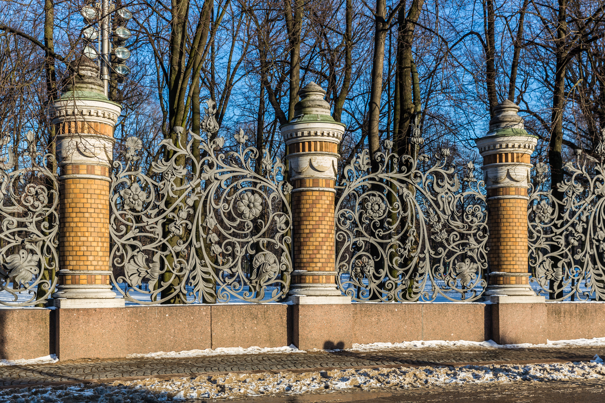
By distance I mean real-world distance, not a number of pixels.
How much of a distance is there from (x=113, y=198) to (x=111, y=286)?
3.83 ft

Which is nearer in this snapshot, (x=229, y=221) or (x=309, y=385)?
(x=309, y=385)

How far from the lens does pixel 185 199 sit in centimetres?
797

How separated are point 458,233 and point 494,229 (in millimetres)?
623

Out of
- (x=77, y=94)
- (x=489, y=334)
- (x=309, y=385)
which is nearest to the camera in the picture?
(x=309, y=385)

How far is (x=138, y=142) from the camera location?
7.71 meters

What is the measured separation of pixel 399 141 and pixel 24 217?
24.7 feet

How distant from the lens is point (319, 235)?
8234 mm

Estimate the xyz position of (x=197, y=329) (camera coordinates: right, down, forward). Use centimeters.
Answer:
(-141, 172, 770)

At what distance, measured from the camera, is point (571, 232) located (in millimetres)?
10156

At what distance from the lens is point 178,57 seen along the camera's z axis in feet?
38.0

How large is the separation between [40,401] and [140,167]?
11.1ft

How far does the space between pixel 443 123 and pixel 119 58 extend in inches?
306

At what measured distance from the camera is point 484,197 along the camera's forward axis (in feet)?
30.5

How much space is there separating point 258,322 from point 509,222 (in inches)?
169

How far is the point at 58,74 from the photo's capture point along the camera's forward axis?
10.6 m

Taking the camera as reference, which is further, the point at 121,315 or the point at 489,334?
the point at 489,334

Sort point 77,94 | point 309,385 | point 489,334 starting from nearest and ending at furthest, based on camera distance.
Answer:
point 309,385 < point 77,94 < point 489,334

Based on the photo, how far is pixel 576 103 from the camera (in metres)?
13.2

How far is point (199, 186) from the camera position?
26.4 ft

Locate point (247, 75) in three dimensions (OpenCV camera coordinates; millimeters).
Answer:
(-1492, -3446, 15625)

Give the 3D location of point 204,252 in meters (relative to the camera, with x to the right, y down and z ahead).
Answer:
(-1.36, 0.71, 7.98)

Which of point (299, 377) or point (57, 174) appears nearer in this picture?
point (299, 377)
